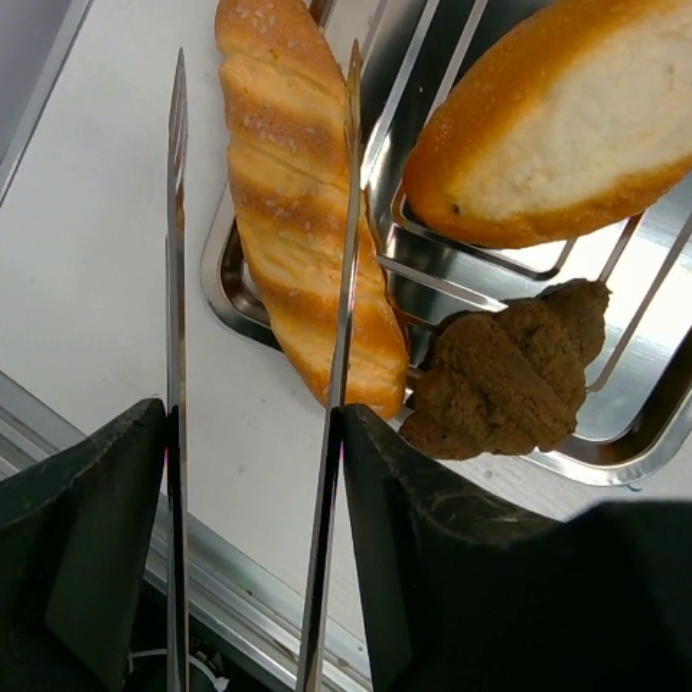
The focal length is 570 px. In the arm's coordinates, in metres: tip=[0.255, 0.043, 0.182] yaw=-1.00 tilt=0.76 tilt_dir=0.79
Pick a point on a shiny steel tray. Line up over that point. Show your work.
Shiny steel tray: at (669, 263)
Spot straight below the gripper: (318, 347)
Offset right in the image ≈ 0.164 m
Offset up in the image ≈ 0.041 m
Image right, in the arm's axes = (cos(yaw), sin(yaw)) = (cos(-1.00), sin(-1.00)) = (0.540, -0.841)
Image up, in the arm's axes = (-sin(yaw), cos(yaw)) = (0.841, 0.540)
Move = offset right × image right + offset up × image up = 0.164 × (0.540, -0.841) + 0.041 × (0.841, 0.540) = (0.123, -0.116) m
New position = tip + move = (0.255, 0.043) + (0.123, -0.116) = (0.378, -0.073) m
Length of the move = √(0.123² + (-0.116)²) = 0.169 m
Lined up already (within 0.02 m)? 0.169 ≥ 0.02, so no
